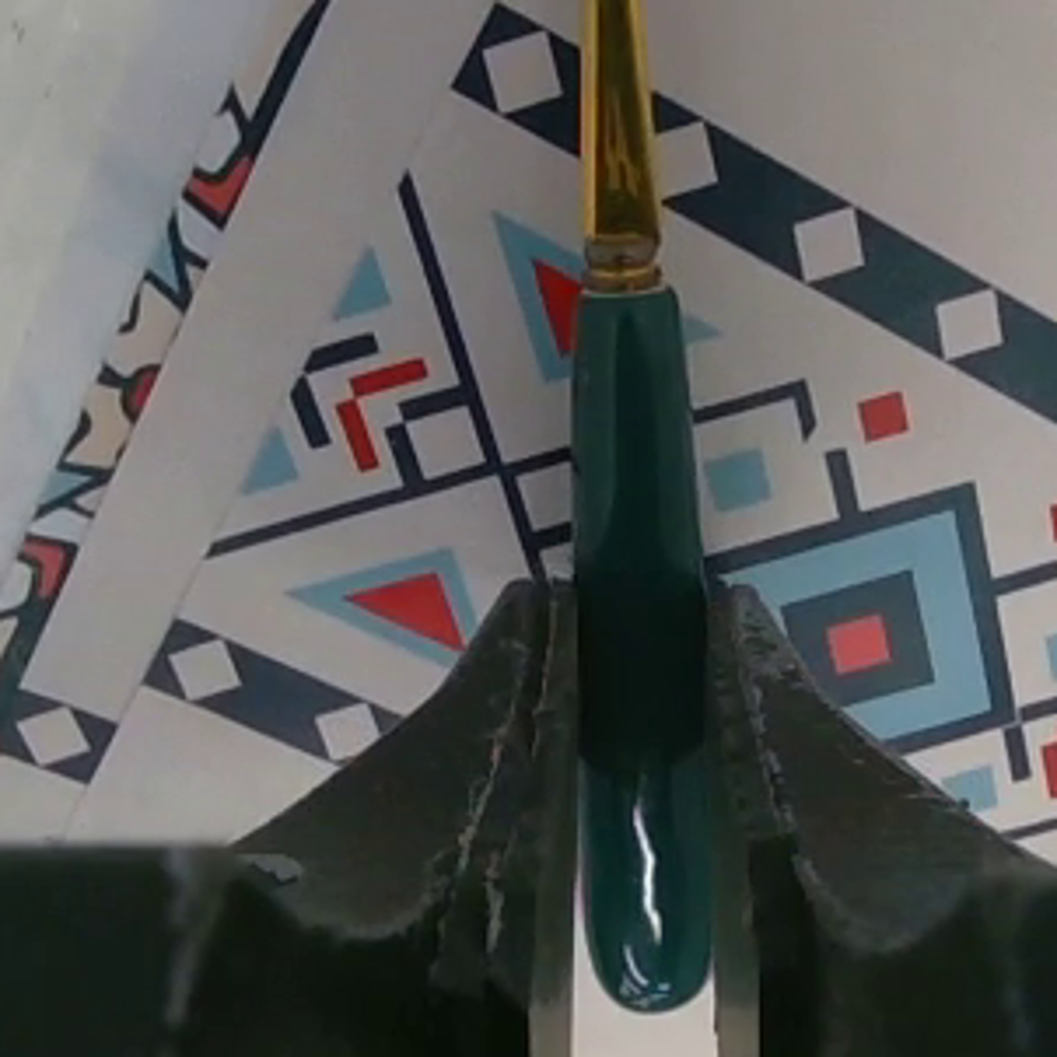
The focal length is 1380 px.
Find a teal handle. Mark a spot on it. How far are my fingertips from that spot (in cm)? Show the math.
Where the fingertips would meet: pixel (649, 614), depth ≈ 14.9 cm
Teal handle: pixel (642, 610), depth ≈ 14.4 cm
Forward = object depth - fingertip depth = 14.4 - 14.9 = -0.5 cm
Right of the fingertips ≈ -0.1 cm
Down from the fingertips ≈ -0.1 cm
Straight-line distance = sqrt(forward^2 + right^2 + down^2) = sqrt((-0.5)^2 + (-0.1)^2 + (-0.1)^2) = 0.5 cm
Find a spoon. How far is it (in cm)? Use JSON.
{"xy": [642, 792], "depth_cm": 14.6}
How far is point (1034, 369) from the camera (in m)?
0.154
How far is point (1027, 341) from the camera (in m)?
0.152
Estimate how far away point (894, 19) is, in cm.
13.9
